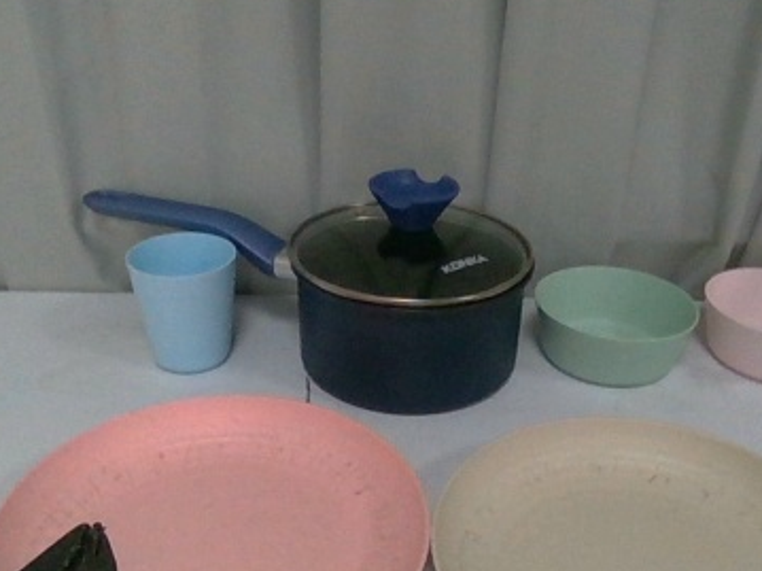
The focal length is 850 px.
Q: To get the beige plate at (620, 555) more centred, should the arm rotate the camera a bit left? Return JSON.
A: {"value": "no"}
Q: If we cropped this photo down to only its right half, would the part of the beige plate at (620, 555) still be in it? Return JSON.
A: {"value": "yes"}
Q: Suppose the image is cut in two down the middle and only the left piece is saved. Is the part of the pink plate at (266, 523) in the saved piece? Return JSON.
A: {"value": "yes"}
